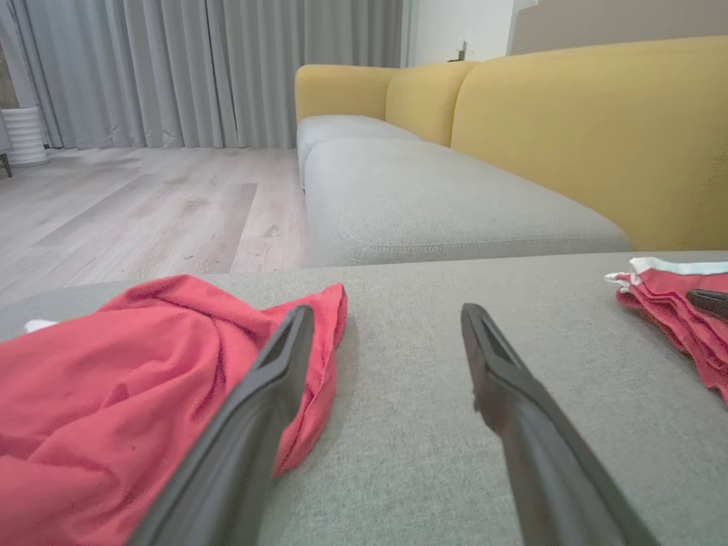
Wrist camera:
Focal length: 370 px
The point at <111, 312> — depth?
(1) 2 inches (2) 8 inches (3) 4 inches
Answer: 2
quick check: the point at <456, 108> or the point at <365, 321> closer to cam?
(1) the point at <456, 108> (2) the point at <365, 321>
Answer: 2
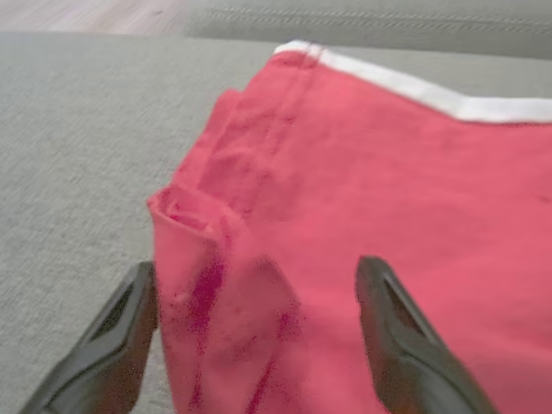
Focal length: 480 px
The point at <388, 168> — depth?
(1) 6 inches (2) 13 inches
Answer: 1
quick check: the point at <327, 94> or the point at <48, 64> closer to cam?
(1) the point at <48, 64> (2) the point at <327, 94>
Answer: 2
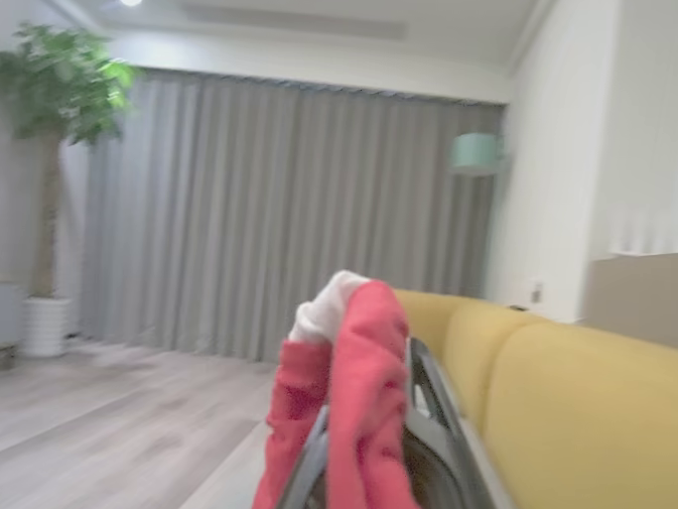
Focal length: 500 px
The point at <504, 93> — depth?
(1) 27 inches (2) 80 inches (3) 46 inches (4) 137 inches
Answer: 4
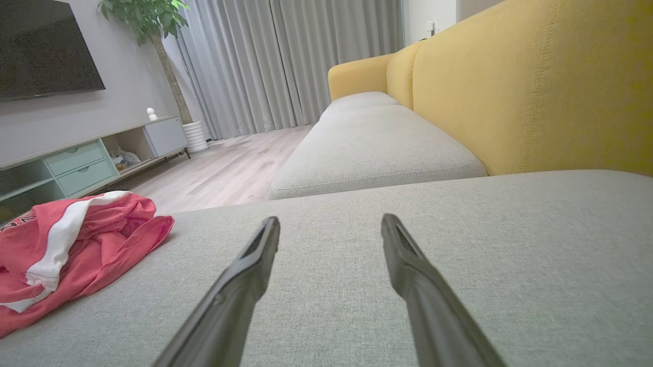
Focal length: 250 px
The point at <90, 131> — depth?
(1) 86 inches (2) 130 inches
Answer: 1
